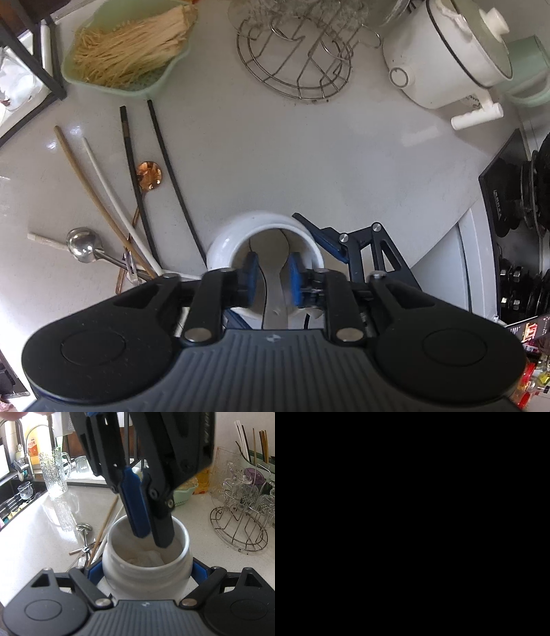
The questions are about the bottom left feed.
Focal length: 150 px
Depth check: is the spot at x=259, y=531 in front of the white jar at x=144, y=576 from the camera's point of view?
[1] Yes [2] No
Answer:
2
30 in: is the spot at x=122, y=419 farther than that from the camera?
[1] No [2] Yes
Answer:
1
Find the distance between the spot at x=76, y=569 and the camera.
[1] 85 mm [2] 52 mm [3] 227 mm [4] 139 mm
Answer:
1
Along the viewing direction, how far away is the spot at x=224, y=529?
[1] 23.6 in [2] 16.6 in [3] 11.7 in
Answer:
3
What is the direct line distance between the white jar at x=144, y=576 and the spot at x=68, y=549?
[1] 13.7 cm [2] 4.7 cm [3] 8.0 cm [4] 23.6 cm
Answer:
4
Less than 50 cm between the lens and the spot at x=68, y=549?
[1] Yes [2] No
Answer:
1
